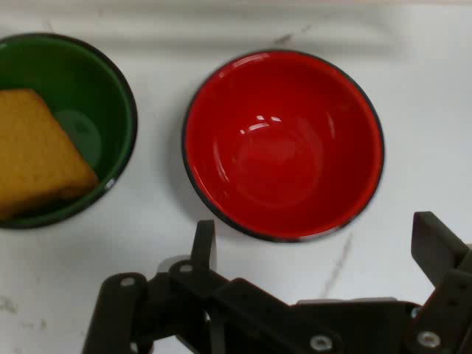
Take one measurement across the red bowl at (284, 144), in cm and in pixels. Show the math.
Real size ≈ 15.1 cm
Edges: (182, 146), (383, 146)
Apparent size = 383 − 182 = 201 px
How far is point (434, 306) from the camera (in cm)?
10.3
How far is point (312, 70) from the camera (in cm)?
34.8
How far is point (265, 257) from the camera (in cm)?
35.6
